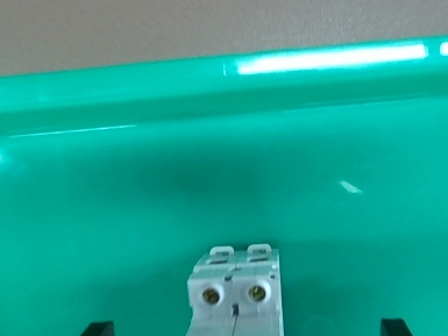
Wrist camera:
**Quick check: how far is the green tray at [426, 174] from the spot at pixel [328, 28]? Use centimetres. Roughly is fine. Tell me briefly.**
Looks like 8 centimetres.

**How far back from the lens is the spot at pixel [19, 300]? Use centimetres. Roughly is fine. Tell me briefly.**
It's 23 centimetres away.

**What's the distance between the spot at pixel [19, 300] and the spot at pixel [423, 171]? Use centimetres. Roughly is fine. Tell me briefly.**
They're about 20 centimetres apart.

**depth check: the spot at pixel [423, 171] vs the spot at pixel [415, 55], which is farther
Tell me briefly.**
Probably the spot at pixel [423, 171].

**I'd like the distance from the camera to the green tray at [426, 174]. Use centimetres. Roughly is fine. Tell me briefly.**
20 centimetres or so.

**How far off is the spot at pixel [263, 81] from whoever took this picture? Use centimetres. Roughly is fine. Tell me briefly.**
The spot at pixel [263, 81] sits about 17 centimetres away.

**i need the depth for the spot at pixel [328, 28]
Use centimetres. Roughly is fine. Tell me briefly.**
About 20 centimetres.

